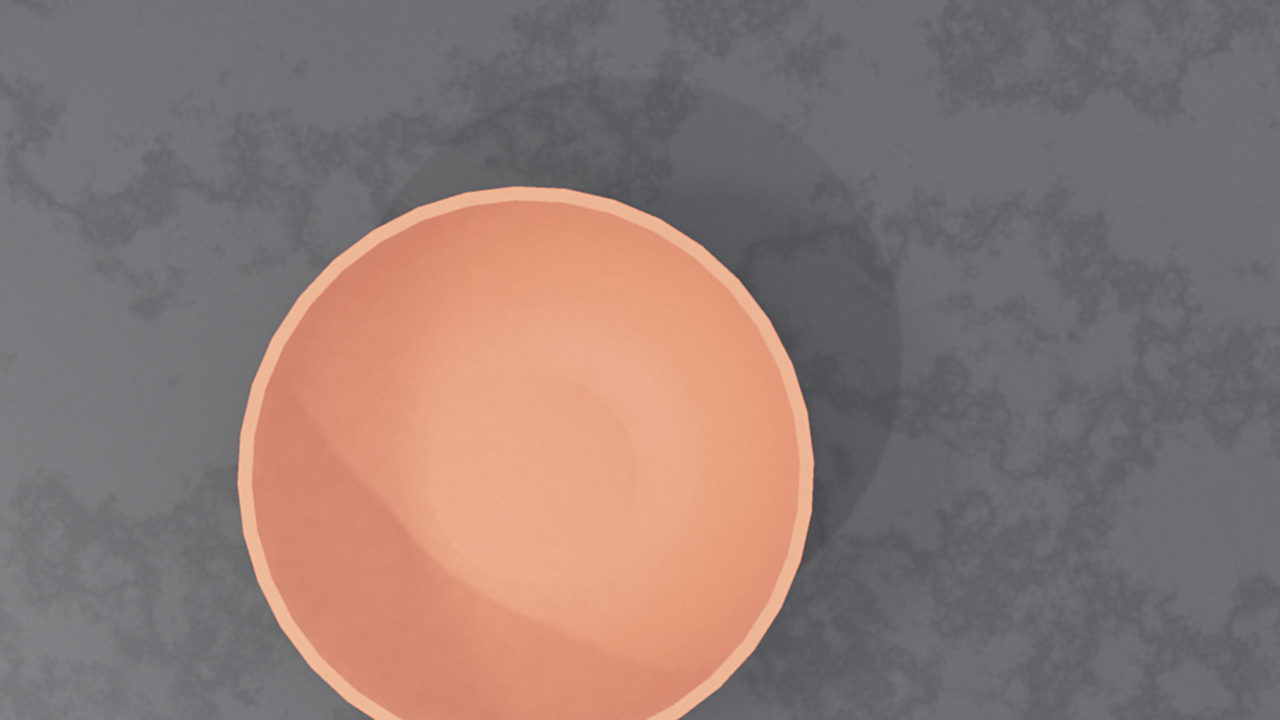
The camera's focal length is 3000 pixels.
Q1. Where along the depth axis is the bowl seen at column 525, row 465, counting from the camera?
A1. Its depth is about 712 millimeters.

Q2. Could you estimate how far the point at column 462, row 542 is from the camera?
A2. It's 710 millimeters away.

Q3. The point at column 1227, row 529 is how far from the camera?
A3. It's roughly 715 millimeters from the lens.

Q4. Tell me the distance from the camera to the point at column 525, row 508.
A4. Looks like 711 millimeters.

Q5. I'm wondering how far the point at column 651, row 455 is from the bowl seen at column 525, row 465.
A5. 30 millimeters

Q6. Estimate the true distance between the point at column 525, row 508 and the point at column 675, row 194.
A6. That's roughly 83 millimeters.

